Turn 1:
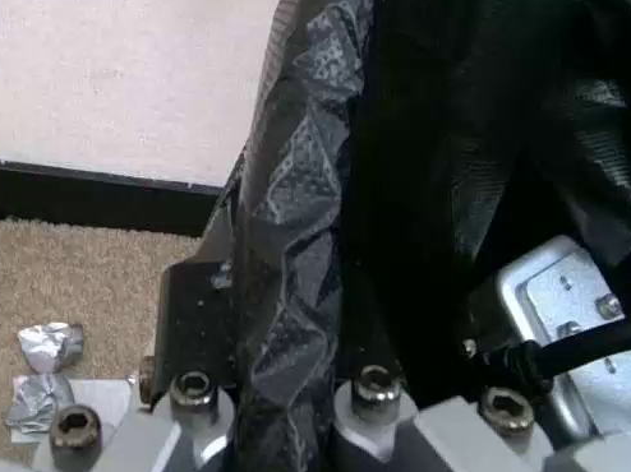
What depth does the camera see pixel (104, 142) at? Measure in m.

~0.623 m

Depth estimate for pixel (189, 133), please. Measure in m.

~0.649 m

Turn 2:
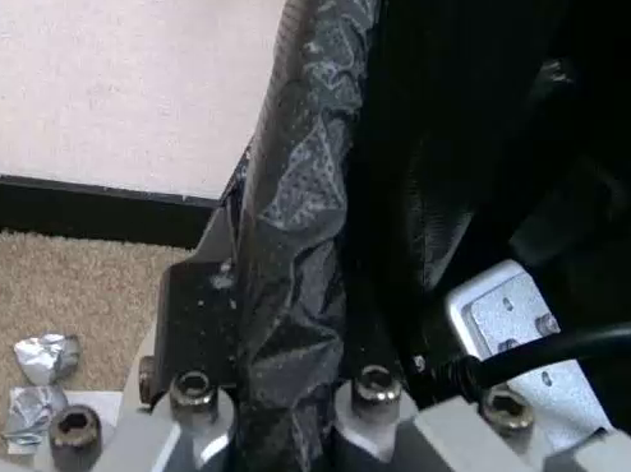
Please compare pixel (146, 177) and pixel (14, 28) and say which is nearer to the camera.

Pixel (14, 28)

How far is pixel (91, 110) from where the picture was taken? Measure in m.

~0.601 m

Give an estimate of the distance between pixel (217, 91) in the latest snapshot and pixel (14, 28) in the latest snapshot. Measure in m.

~0.206 m

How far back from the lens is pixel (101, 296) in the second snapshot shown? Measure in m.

~0.635 m

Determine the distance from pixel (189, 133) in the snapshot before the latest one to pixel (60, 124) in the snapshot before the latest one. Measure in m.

~0.135 m

